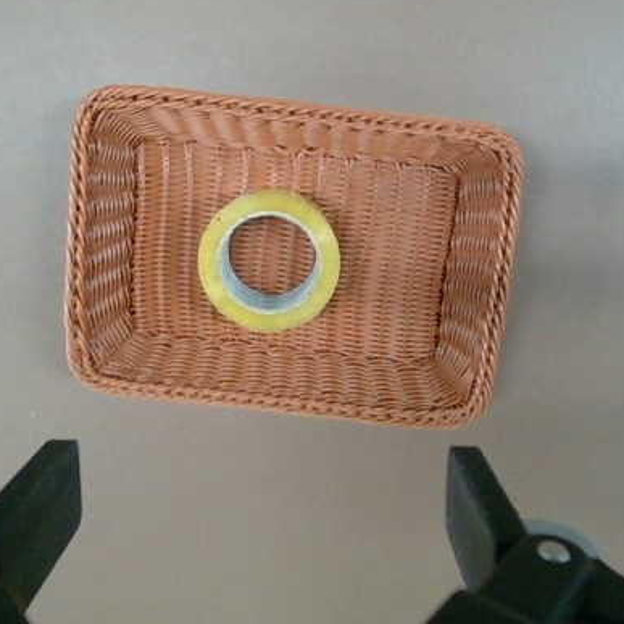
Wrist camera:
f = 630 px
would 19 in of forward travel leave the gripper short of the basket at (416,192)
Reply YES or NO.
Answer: NO
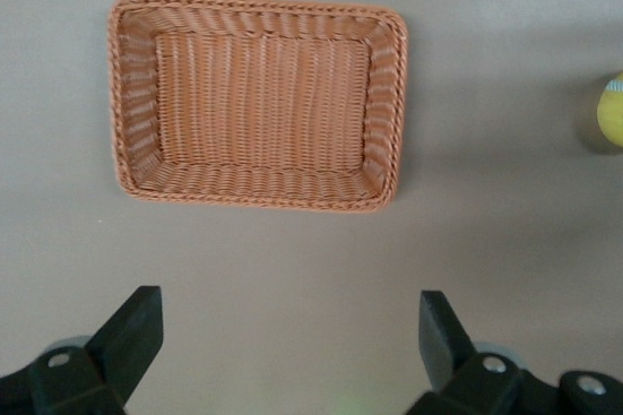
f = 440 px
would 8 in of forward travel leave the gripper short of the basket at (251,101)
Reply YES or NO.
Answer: YES
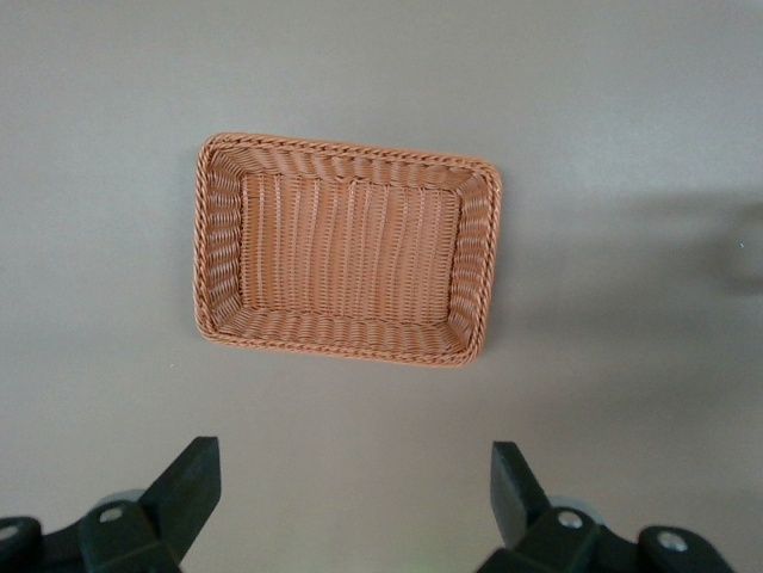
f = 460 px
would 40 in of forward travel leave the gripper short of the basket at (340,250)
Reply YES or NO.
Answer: NO
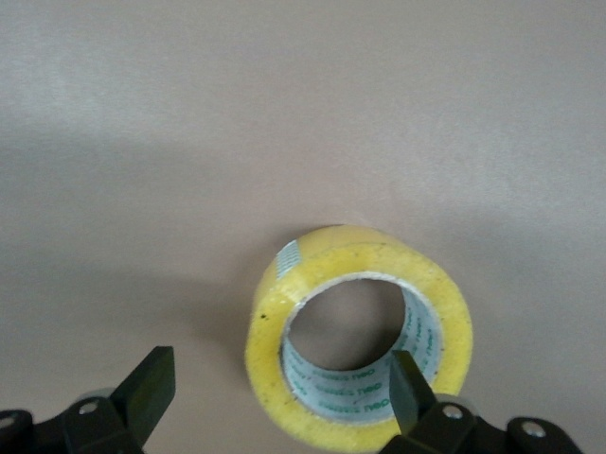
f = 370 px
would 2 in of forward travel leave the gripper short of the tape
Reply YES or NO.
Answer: NO
